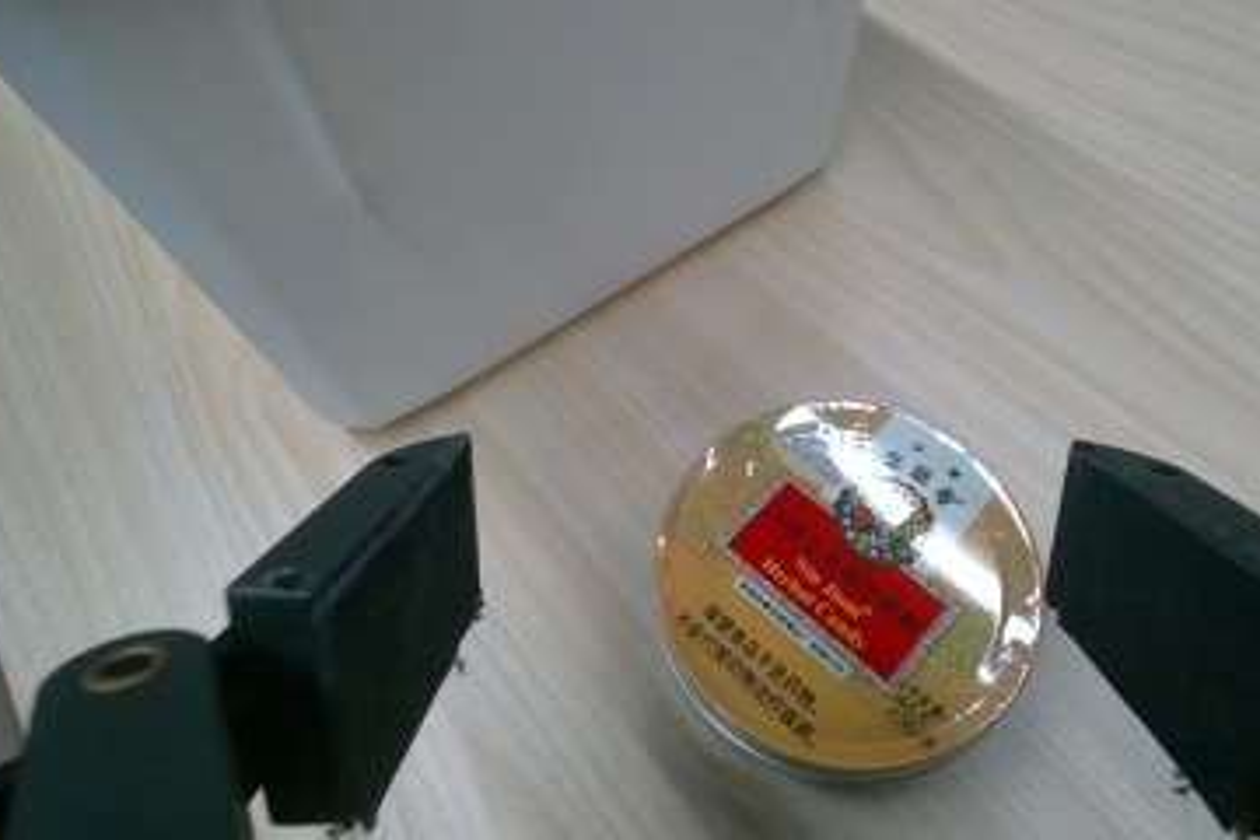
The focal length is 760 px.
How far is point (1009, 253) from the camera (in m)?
0.204
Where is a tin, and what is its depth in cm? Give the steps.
Pixel: (845, 565)
Endpoints: (848, 404), (848, 778)
Span in pixels = 778 - 404 = 374 px
Actual span ≈ 6.9 cm
Distance = focal length · actual span / span in pixels = 760 · 6.9 / 374 = 14.0 cm
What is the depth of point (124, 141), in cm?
10.1
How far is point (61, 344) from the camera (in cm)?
19.8
